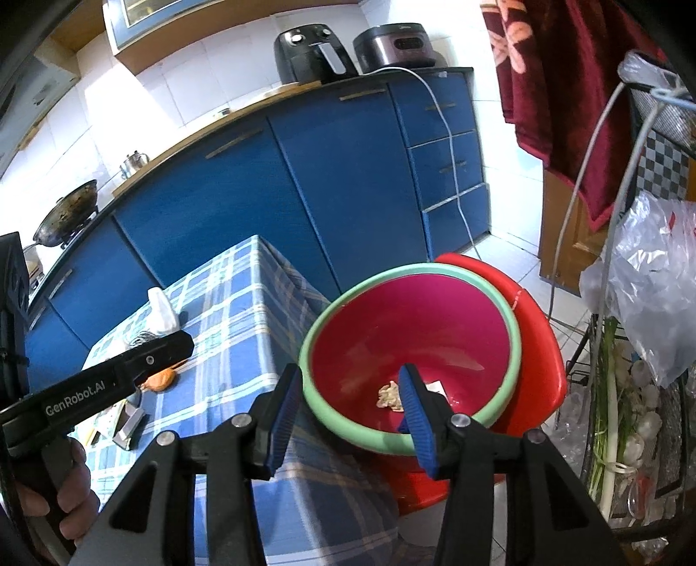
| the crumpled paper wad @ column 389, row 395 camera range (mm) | 451 |
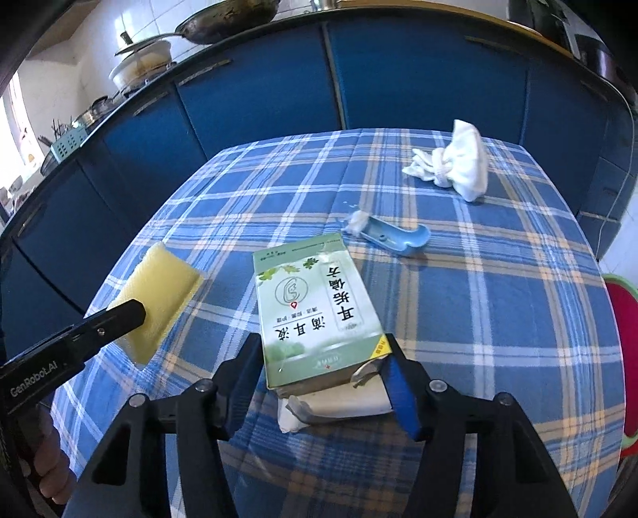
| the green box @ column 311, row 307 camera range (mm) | 116 |
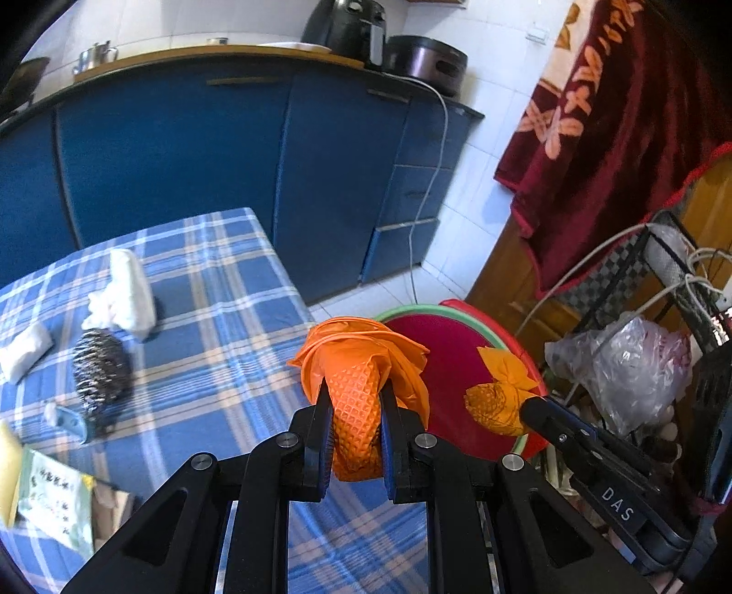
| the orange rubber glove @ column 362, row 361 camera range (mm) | 114 |
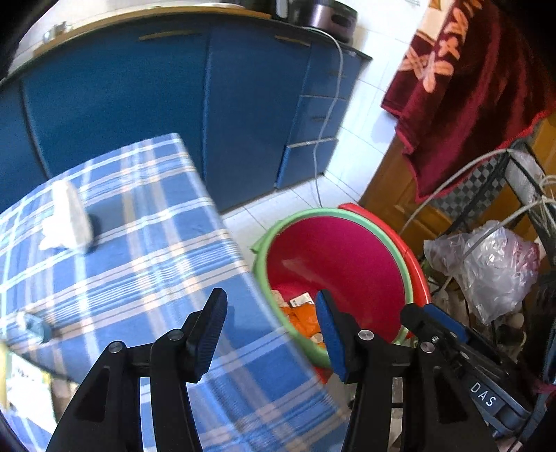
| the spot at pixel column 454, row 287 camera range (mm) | 520 |
